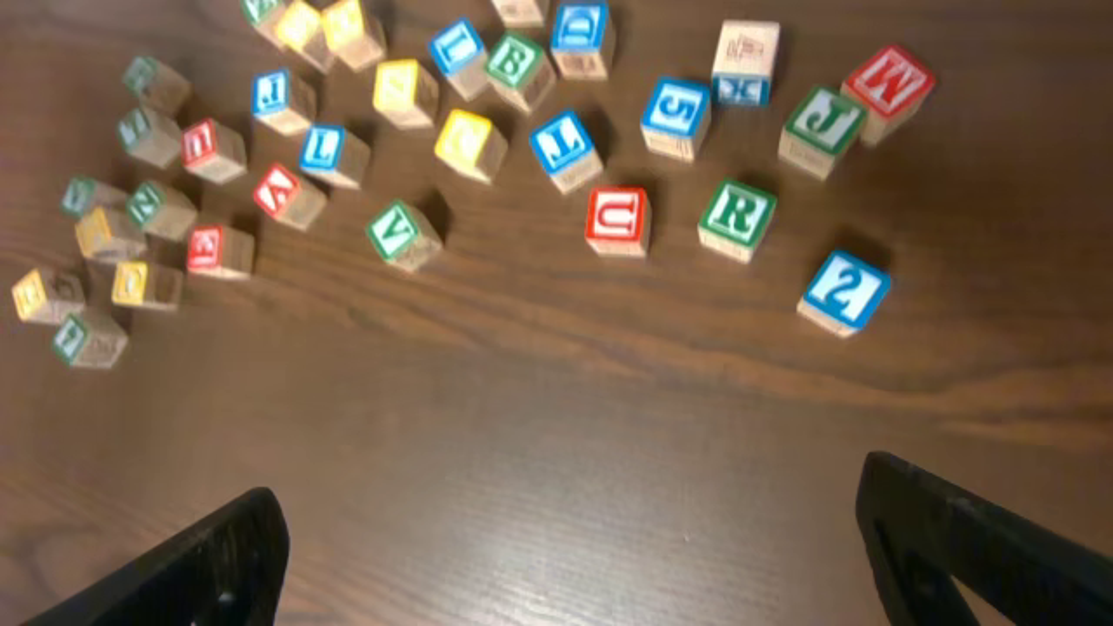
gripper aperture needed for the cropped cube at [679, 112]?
0.035 m
